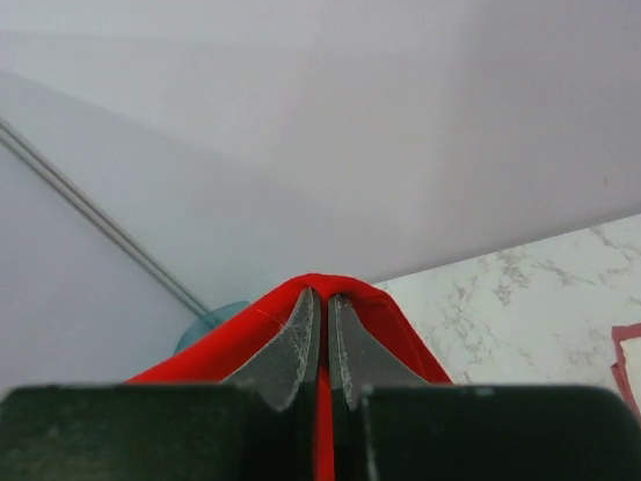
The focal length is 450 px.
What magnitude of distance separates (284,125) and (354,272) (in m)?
0.384

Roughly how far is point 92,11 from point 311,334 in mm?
809

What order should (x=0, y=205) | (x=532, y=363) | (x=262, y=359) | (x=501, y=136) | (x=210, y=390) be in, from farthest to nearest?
(x=0, y=205), (x=501, y=136), (x=532, y=363), (x=262, y=359), (x=210, y=390)

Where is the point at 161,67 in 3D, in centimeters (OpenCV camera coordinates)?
(-26.7, -29.1, 76.4)

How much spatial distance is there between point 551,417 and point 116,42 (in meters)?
0.868

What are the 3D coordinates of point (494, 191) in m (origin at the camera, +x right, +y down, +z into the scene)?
(0.311, -0.087, 0.800)

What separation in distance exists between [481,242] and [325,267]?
1.127ft

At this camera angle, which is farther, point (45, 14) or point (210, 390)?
point (45, 14)

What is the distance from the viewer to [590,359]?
2.091ft

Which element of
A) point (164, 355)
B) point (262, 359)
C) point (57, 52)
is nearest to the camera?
point (262, 359)

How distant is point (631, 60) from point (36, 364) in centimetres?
112.0

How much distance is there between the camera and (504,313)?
2.534ft

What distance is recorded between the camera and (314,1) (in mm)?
642

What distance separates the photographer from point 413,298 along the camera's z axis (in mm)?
919

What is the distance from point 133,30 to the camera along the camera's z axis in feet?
2.385

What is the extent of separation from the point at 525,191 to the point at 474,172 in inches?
3.89

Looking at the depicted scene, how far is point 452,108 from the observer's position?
71.0 cm

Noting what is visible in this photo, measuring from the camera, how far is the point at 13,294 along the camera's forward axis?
0.872 m

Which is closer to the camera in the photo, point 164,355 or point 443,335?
point 443,335

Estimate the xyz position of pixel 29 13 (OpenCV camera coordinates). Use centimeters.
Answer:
(-47.6, -37.2, 74.3)

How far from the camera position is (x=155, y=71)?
771 mm

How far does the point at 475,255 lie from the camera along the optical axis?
912 millimetres

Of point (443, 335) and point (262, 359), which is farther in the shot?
point (443, 335)
